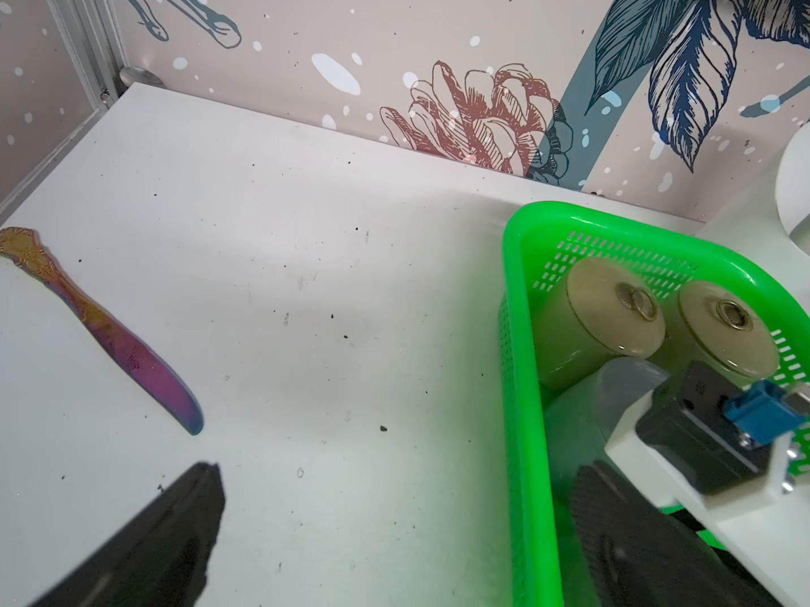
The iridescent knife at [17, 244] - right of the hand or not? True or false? false
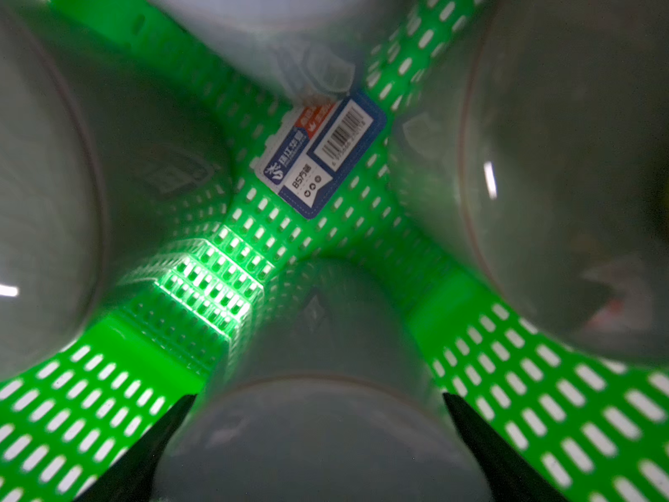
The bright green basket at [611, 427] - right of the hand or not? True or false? true
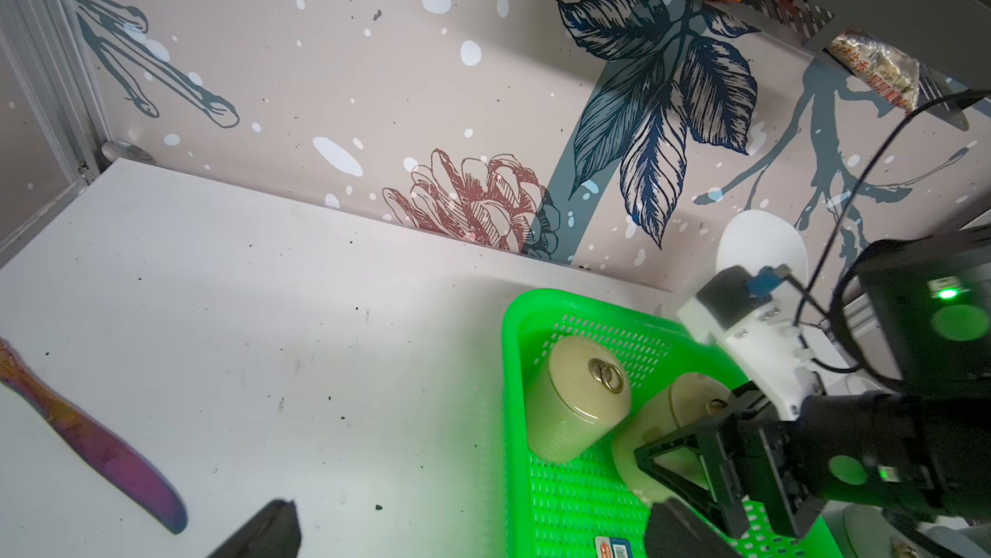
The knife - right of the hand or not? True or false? false
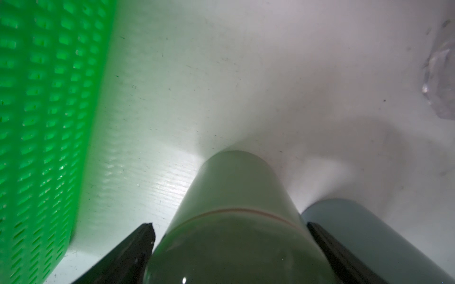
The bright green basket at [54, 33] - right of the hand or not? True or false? false
